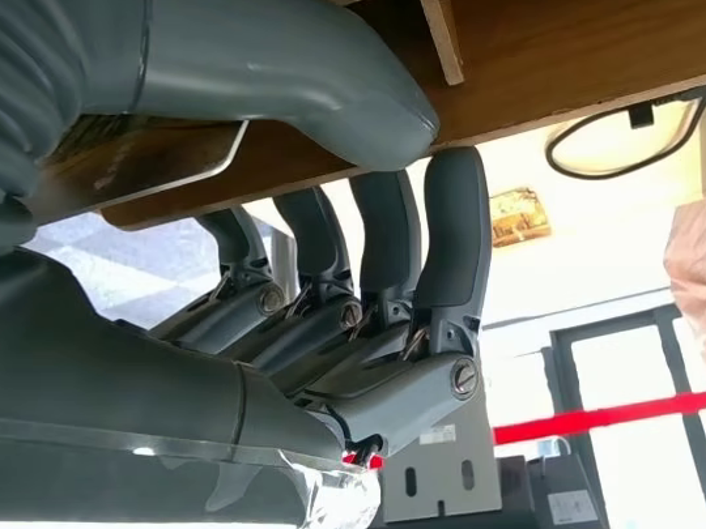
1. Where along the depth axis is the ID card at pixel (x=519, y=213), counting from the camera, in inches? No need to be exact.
18 in or so.
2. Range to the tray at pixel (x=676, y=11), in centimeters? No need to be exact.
That's 11 cm.
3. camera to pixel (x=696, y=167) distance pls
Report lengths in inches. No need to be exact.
Its depth is about 16 in.
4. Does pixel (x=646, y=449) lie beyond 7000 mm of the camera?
nope
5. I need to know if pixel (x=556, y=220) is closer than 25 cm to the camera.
nope
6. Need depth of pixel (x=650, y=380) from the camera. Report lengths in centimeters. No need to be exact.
Roughly 306 cm.
